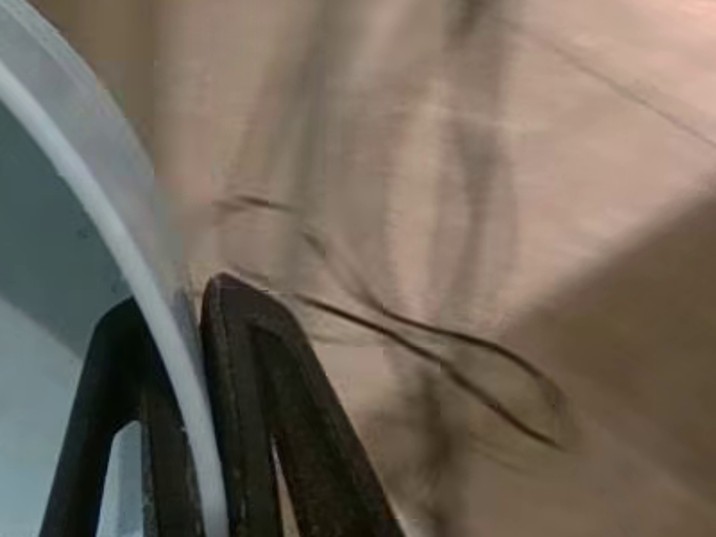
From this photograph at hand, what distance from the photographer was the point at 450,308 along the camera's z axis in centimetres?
111.2

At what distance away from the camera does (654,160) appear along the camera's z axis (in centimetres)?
131.6

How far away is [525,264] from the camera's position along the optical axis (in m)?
1.172

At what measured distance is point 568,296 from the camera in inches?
45.10

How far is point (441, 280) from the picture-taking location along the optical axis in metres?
1.139

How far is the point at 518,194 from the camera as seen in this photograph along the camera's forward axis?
1.249 meters

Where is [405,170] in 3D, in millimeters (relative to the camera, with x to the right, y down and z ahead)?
(42, -100, 1256)

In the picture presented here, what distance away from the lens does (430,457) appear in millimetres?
980

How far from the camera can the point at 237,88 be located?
4.381 feet

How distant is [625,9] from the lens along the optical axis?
5.048 ft

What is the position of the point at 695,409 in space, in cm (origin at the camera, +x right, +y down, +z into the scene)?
(28.0, 12.4, 106.4)
